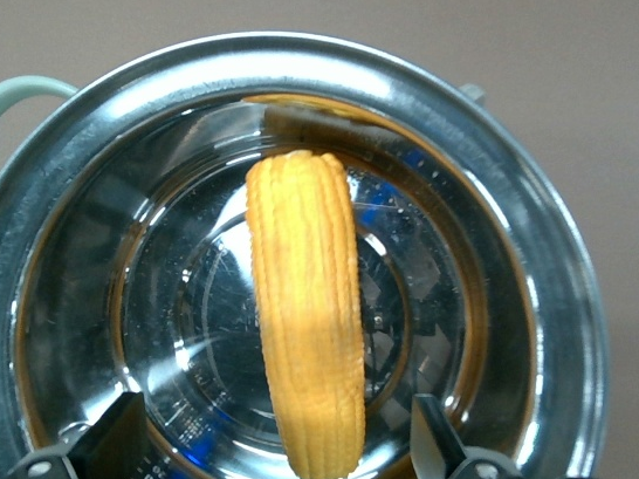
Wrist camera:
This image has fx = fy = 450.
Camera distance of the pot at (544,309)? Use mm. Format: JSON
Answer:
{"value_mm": 161}
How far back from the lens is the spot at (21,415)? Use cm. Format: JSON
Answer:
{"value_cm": 17.5}
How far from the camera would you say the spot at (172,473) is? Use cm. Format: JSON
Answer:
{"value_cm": 21.7}
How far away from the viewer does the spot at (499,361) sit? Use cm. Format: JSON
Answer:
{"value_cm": 18.3}
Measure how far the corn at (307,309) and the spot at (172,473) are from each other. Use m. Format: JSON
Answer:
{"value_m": 0.114}
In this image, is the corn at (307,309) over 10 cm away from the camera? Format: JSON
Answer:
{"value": true}
